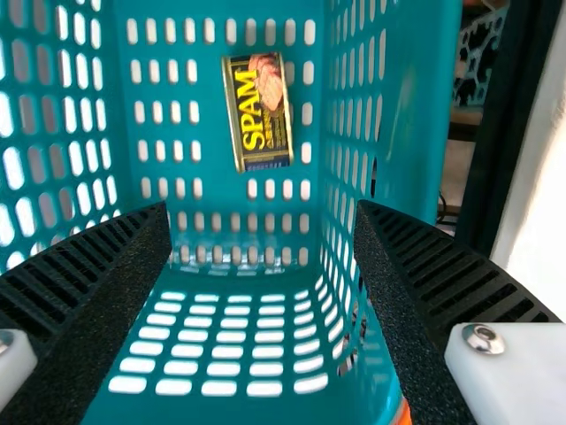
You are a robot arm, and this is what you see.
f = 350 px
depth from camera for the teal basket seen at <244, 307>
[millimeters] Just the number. 289
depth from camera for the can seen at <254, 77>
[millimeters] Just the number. 237
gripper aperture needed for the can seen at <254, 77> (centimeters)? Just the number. 4.2
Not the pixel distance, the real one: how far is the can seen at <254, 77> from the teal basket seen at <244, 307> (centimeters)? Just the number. 18.2
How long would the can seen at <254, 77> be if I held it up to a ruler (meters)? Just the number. 0.079
